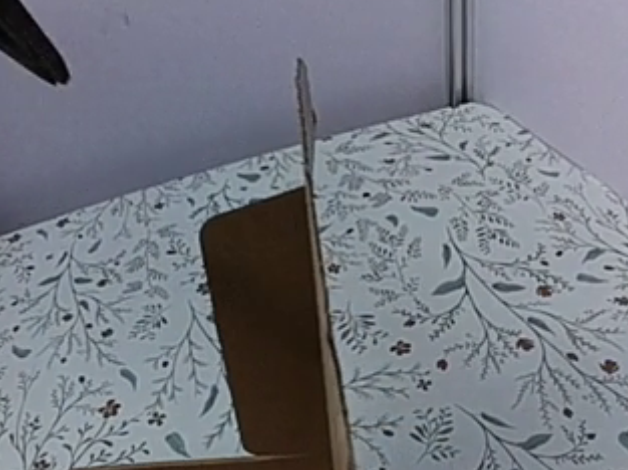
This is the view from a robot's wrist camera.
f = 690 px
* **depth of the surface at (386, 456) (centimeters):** 47.4
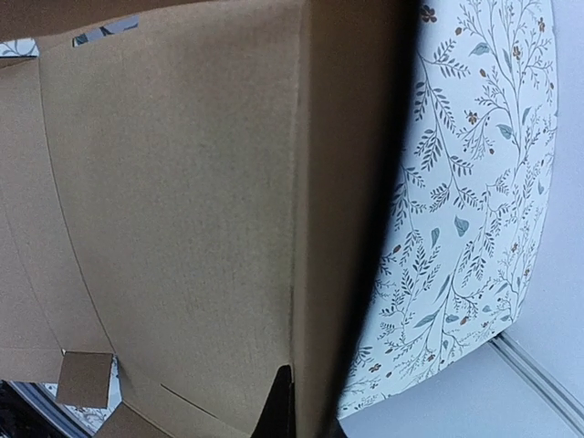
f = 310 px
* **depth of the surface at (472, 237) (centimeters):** 32.1
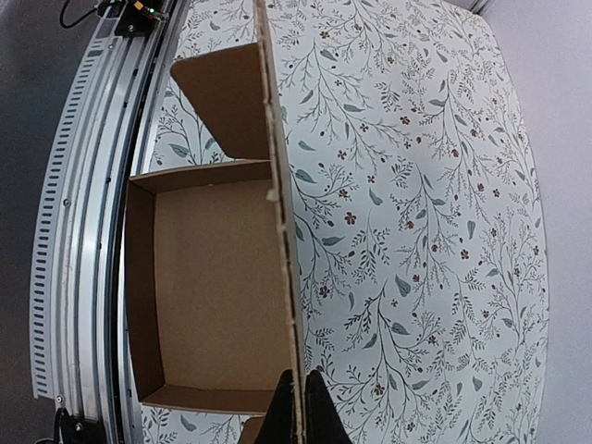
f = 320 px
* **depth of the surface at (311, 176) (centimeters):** 43.0
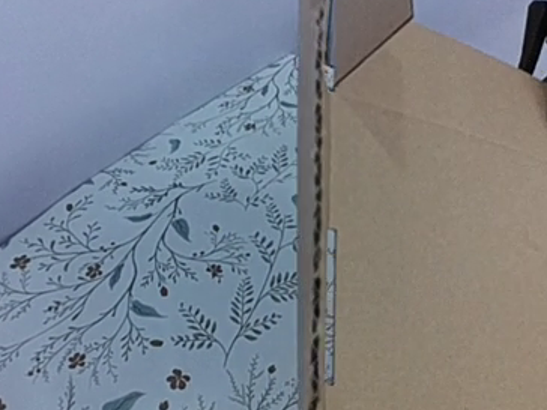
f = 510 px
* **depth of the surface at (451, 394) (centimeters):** 20.0
